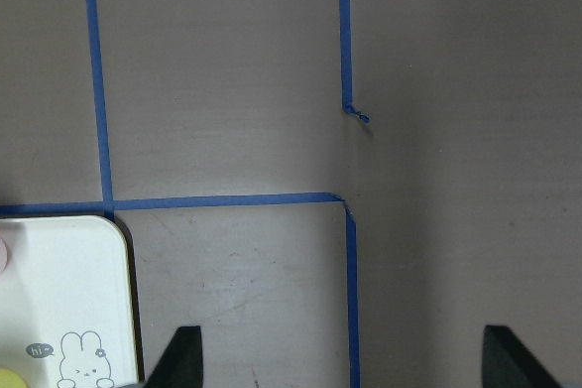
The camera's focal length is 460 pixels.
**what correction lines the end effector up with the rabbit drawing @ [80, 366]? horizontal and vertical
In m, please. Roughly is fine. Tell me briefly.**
Go 0.25 m to the left and 0.18 m down.

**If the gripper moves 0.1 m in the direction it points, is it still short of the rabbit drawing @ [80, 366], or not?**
yes

